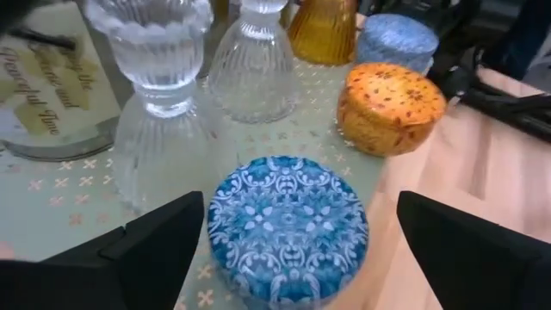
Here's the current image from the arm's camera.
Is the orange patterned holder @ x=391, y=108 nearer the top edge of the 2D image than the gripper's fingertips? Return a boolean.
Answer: true
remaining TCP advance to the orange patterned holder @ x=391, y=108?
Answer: around 6.8 centimetres
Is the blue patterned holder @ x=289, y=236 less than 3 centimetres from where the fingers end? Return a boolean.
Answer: true
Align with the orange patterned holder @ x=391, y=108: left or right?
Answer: right
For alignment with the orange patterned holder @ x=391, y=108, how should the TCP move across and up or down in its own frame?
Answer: 5.7 centimetres right, then 2.6 centimetres up
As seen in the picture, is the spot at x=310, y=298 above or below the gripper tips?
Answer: below
